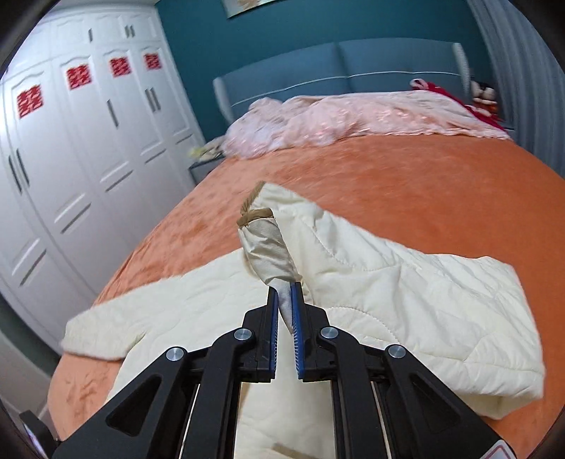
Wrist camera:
Need depth of point (321, 126) from the camera.
=> Relative to the camera, point (321, 126) sits at a depth of 97 cm.
Depth reading at point (125, 119)?
=> The distance from the camera to point (125, 119) is 105 cm.
How much larger is the depth of point (158, 134) than that of point (390, 81)?
=> Along the optical axis, point (158, 134) lies beyond point (390, 81) by 35 cm.
Looking at this photo, what's the depth of point (269, 395)?
=> Along the camera's viewing axis, point (269, 395) is 20 cm out.
What's the distance to point (120, 185) from the camera position?
=> The distance from the camera to point (120, 185) is 109 cm.
how far point (390, 81) from point (120, 185)
=> The straight-line distance between point (390, 81) and point (120, 185) is 185 cm.
Depth estimate for point (435, 311), please.
=> The camera is separated from point (435, 311) by 17 cm.
